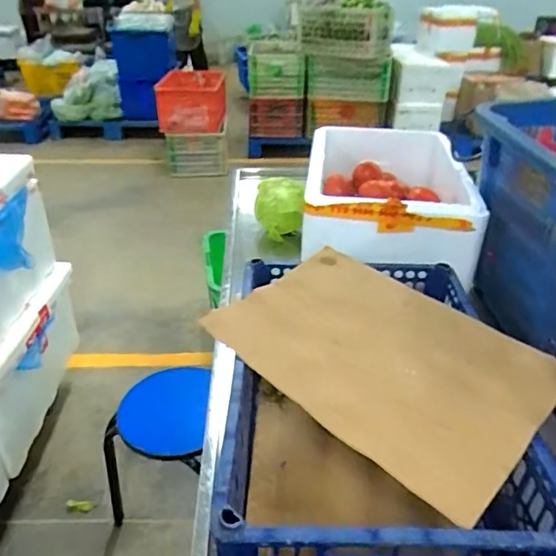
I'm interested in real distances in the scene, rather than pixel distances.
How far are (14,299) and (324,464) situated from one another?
1.205m

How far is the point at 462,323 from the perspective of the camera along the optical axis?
0.652m

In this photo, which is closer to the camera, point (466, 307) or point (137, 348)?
point (466, 307)

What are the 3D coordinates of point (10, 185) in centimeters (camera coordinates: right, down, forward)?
(-73.9, -25.5, 142.5)

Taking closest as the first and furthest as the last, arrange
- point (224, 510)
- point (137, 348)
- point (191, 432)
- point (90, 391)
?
1. point (224, 510)
2. point (191, 432)
3. point (90, 391)
4. point (137, 348)

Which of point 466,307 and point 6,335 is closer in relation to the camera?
point 466,307

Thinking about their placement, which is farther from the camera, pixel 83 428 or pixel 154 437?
pixel 83 428

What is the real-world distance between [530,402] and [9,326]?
4.544ft

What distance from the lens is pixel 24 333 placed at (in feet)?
4.875

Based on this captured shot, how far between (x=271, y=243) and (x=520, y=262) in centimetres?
57.0

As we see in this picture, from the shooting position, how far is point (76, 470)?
1648 mm

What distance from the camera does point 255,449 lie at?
0.687m

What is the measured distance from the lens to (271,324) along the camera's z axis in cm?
66.1

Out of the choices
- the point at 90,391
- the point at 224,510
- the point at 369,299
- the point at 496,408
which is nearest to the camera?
the point at 224,510

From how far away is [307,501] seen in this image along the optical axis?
63.2 centimetres

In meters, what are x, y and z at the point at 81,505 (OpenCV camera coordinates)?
(-0.582, 0.674, 1.525)

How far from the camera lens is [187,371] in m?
1.366

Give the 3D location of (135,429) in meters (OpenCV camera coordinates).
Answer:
(-0.347, 0.370, 1.256)

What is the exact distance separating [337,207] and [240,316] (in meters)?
0.273

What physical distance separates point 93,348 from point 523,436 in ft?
6.705

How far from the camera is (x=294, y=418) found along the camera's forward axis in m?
0.734

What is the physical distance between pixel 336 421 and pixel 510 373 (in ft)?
0.678

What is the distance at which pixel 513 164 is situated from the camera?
0.788 meters
